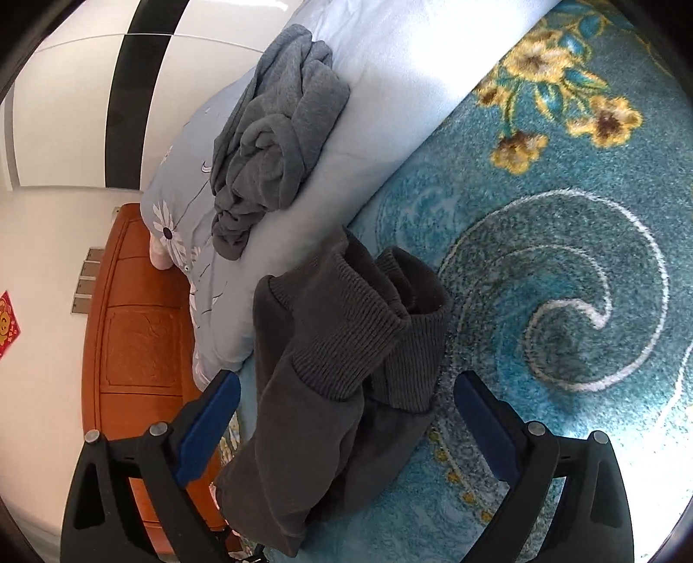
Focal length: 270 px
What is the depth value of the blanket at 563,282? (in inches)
3.2 in
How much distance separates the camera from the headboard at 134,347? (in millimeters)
760 mm
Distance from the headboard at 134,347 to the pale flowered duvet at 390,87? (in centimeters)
108.5 cm
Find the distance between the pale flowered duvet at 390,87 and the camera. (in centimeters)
12.7 cm
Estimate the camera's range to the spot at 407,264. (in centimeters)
13.4 cm
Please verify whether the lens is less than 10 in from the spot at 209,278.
no
